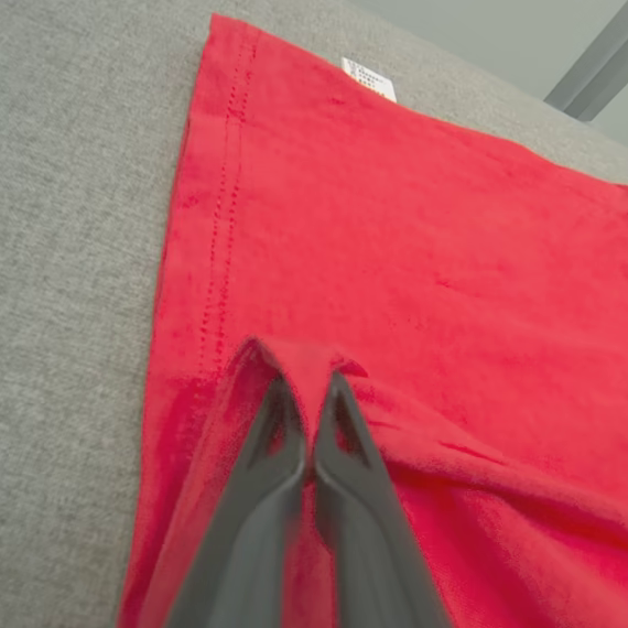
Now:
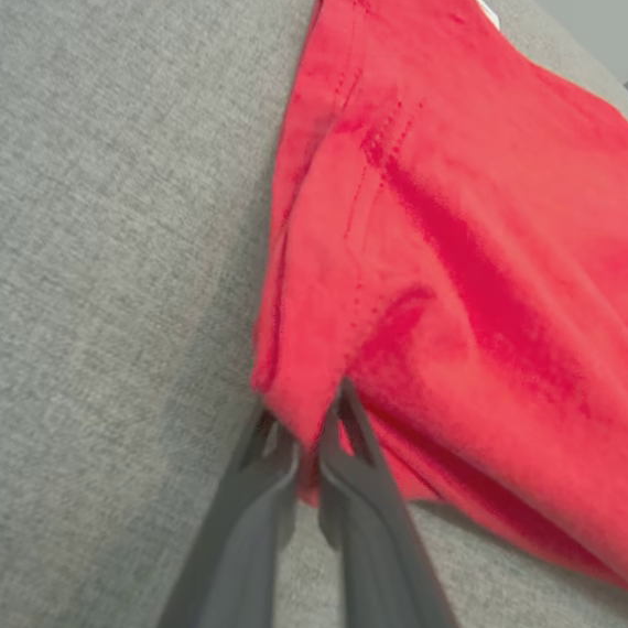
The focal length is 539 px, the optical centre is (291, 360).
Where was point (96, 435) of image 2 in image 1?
out of view
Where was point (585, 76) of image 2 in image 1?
[485, 115]
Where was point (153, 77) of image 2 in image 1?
out of view
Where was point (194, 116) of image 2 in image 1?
[16, 322]
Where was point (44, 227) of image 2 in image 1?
out of view
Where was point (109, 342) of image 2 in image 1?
out of view
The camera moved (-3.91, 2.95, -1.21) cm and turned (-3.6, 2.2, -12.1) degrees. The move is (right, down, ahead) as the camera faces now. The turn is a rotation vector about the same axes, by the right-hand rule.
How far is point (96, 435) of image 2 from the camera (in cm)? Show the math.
In image 1: out of view, so can't triangulate
Depth ≈ 9.8 cm
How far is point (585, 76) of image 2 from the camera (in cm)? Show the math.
In image 1: (485, 115)
Lens distortion: too large to triangulate
Depth ≈ 26.2 cm
